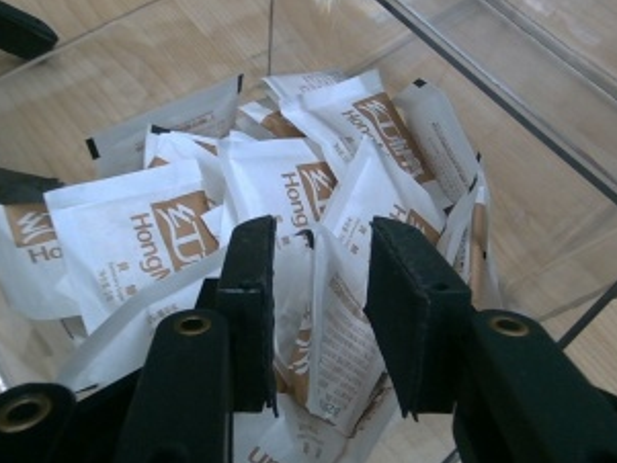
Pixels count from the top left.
### The upright sachet @ x=341, y=337 from point x=369, y=203, distance?
Options: 2 centimetres | 3 centimetres | 5 centimetres
5 centimetres

### please estimate depth for point x=369, y=203
Options: 16 centimetres | 8 centimetres | 55 centimetres | 29 centimetres
16 centimetres

### Point x=343, y=130: more than 9 centimetres from the lens or not?
Options: No | Yes
Yes

### Distance of point x=318, y=447 relative to point x=312, y=181?
Options: 16 centimetres | 2 centimetres | 5 centimetres | 9 centimetres
9 centimetres

### What's nearer the camera in this picture, point x=312, y=181 or the upright sachet @ x=341, y=337?
Options: the upright sachet @ x=341, y=337 | point x=312, y=181
the upright sachet @ x=341, y=337

